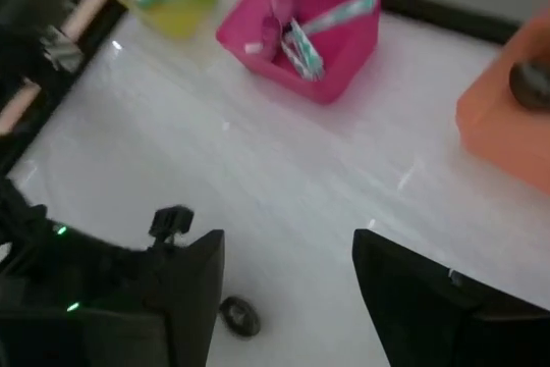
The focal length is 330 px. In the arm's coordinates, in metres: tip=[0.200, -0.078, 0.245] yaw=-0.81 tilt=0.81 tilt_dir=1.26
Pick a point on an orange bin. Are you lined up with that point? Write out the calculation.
Orange bin: pixel (502, 123)
Going straight down, the gripper lands at: (382, 278)
Gap right in the image ~ 0.128 m
Gap up in the image ~ 0.142 m
Image right, in the arm's axes = (cos(yaw), sin(yaw)) = (cos(-0.81), sin(-0.81)) = (0.689, -0.724)
Image up, in the arm's axes = (-sin(yaw), cos(yaw)) = (0.724, 0.689)
Move = gap right * image right + gap up * image up = 0.128 * (0.689, -0.724) + 0.142 * (0.724, 0.689) = (0.191, 0.005) m
Goal = tip + move = (0.200, -0.078) + (0.191, 0.005) = (0.391, -0.073) m
Distance to move = sqrt(0.191**2 + 0.005**2) = 0.191 m
Lined up (within 0.02 m)? 0.191 >= 0.02, so no
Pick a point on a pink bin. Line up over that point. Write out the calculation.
Pink bin: pixel (352, 40)
Going straight down, the gripper lands at: (382, 278)
Gap right in the image ~ 0.005 m, after correcting for the viewing angle (in raw pixels, the point is left of the landing spot)
Gap up in the image ~ 0.241 m
Image right, in the arm's axes = (cos(yaw), sin(yaw)) = (cos(-0.81), sin(-0.81)) = (0.689, -0.724)
Image up, in the arm's axes = (-sin(yaw), cos(yaw)) = (0.724, 0.689)
Move = gap right * image right + gap up * image up = 0.005 * (0.689, -0.724) + 0.241 * (0.724, 0.689) = (0.178, 0.162) m
Goal = tip + move = (0.200, -0.078) + (0.178, 0.162) = (0.378, 0.084) m
Distance to move = sqrt(0.178**2 + 0.162**2) = 0.241 m
Lined up before the move (within 0.02 m)? 0.241 >= 0.02, so no
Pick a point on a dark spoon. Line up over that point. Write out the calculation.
Dark spoon: pixel (536, 81)
Going straight down, the gripper lands at: (382, 278)
Gap right in the image ~ 0.155 m
Gap up in the image ~ 0.169 m
Image right, in the arm's axes = (cos(yaw), sin(yaw)) = (cos(-0.81), sin(-0.81)) = (0.689, -0.724)
Image up, in the arm's axes = (-sin(yaw), cos(yaw)) = (0.724, 0.689)
Move = gap right * image right + gap up * image up = 0.155 * (0.689, -0.724) + 0.169 * (0.724, 0.689) = (0.229, 0.004) m
Goal = tip + move = (0.200, -0.078) + (0.229, 0.004) = (0.429, -0.074) m
Distance to move = sqrt(0.229**2 + 0.004**2) = 0.229 m
Lined up before the move (within 0.02 m)? 0.229 >= 0.02, so no
